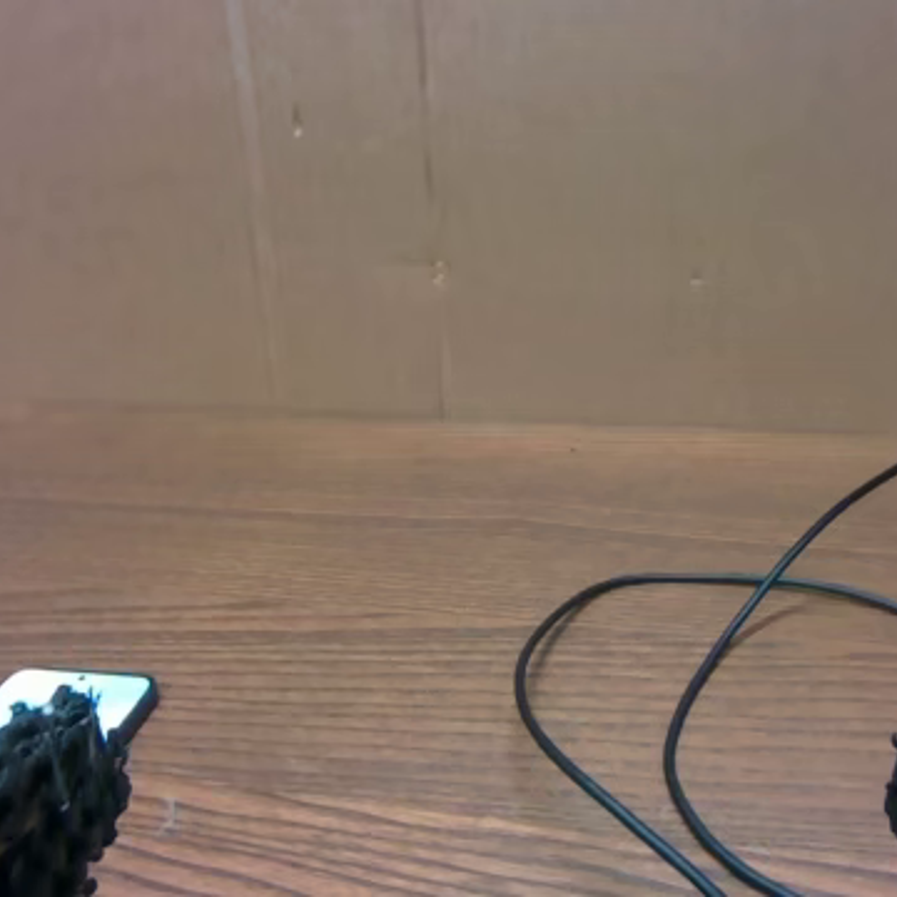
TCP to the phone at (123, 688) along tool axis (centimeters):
21
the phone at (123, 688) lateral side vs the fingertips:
left
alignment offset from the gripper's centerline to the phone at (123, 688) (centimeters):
left by 18 and down by 18
